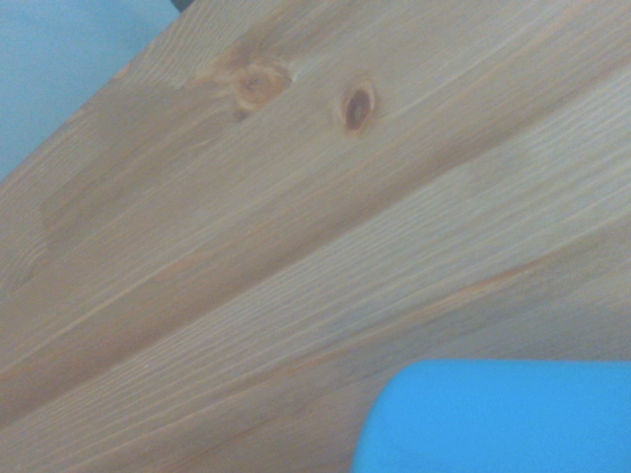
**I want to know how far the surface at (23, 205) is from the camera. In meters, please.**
Somewhere near 0.394 meters.

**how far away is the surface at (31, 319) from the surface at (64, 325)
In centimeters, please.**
It's about 3.6 centimeters.

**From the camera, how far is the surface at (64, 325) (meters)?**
The depth is 0.347 meters.

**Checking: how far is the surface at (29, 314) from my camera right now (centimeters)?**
About 36.9 centimeters.

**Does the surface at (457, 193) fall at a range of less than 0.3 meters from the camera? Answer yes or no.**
yes

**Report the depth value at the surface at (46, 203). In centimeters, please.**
I'd estimate 37.8 centimeters.

